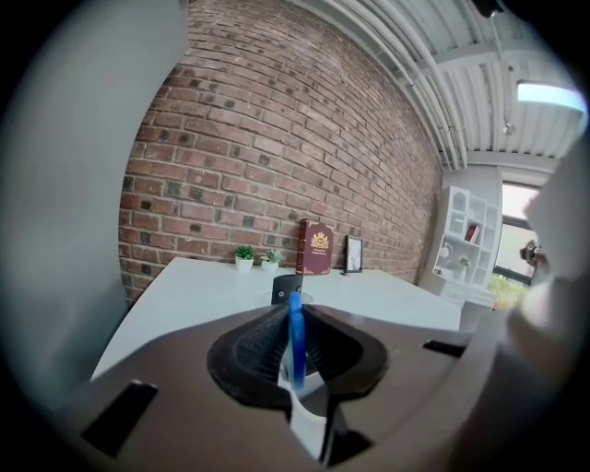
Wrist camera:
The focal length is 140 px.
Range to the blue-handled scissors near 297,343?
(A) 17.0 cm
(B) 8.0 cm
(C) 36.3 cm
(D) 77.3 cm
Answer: B
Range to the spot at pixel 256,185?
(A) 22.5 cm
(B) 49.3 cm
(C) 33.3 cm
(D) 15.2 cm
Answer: B
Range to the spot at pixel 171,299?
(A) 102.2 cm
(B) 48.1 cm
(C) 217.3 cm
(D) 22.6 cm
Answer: D
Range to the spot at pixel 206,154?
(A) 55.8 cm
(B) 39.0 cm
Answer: B
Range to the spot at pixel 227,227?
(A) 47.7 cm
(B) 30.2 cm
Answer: A
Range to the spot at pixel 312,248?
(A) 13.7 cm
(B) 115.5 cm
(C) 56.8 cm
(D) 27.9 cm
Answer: C
